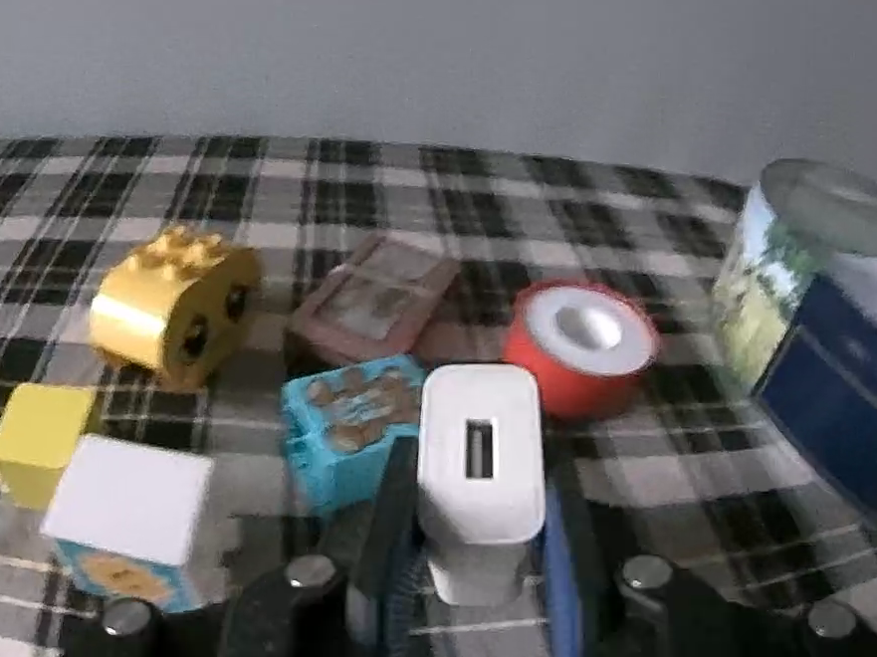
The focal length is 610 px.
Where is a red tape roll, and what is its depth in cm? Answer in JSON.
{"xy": [583, 338], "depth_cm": 23.1}
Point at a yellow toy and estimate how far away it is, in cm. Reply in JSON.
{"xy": [168, 312], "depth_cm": 16.5}
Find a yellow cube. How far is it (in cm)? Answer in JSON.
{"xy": [41, 424], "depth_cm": 13.7}
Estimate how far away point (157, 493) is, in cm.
12.5
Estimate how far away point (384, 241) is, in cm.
25.8
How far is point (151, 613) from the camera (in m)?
0.068
